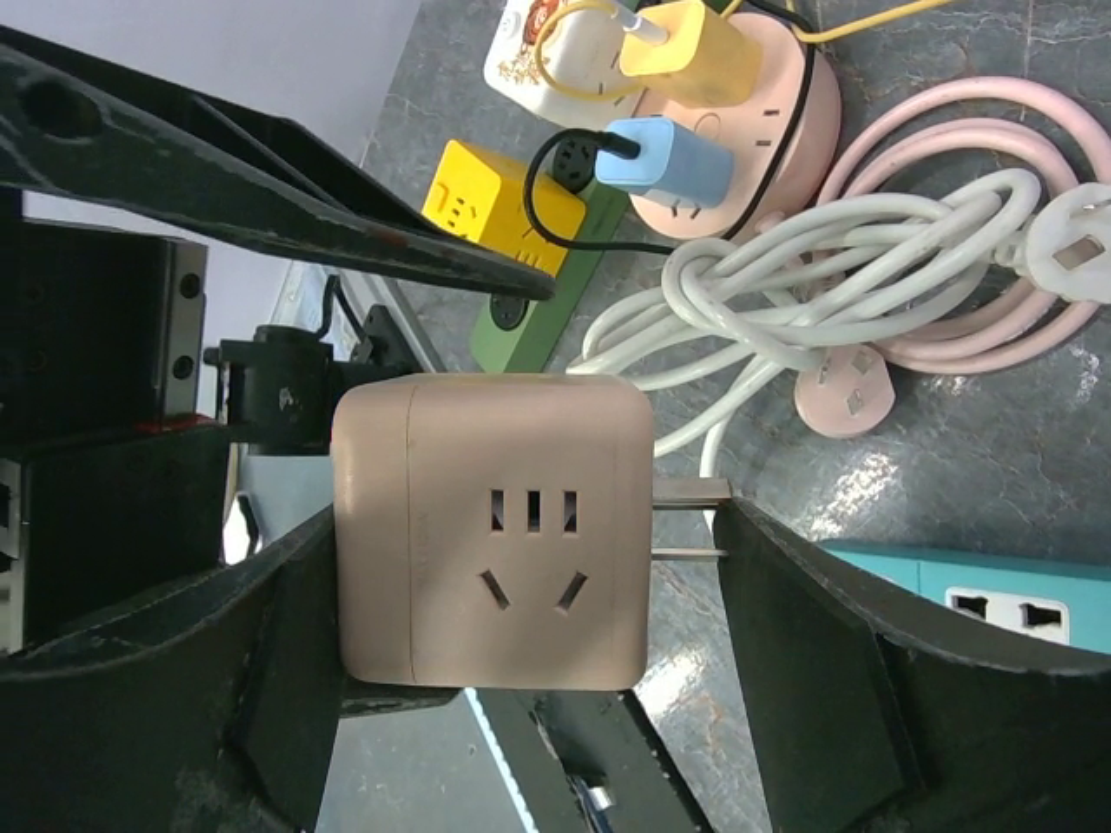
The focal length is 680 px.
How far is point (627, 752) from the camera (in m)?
0.363
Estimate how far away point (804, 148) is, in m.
0.280
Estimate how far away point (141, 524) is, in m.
0.155
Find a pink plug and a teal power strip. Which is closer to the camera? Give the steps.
Pink plug: at (842, 398), depth ~ 26.1 cm
Teal power strip: at (1047, 599), depth ~ 20.4 cm
Comparison: 20.4 < 26.1
Closer to the camera: teal power strip
